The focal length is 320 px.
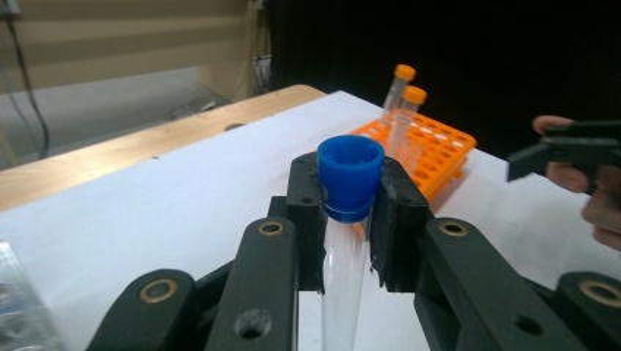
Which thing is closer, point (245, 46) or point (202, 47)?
point (202, 47)

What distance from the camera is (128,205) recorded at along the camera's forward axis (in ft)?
1.040

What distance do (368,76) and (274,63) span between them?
1.528ft

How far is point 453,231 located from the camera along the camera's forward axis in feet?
0.240

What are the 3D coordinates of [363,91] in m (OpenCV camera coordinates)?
(0.228, -0.357, 1.347)

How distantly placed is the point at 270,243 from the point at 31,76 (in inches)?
61.70

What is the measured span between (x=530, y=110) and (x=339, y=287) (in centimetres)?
109.1

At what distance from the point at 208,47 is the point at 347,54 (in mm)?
770

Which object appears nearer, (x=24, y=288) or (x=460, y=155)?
(x=24, y=288)

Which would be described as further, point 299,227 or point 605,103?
point 605,103

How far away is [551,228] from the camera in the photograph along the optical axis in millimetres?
378

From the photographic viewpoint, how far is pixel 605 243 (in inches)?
10.79

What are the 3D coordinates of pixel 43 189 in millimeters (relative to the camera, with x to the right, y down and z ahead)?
(-293, 15, 346)

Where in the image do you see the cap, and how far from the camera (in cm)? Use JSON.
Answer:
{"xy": [350, 171], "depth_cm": 8.6}

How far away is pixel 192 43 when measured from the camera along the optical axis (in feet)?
5.183

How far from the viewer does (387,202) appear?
0.083m

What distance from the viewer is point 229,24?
166.2 cm

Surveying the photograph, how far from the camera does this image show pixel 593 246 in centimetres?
36.1
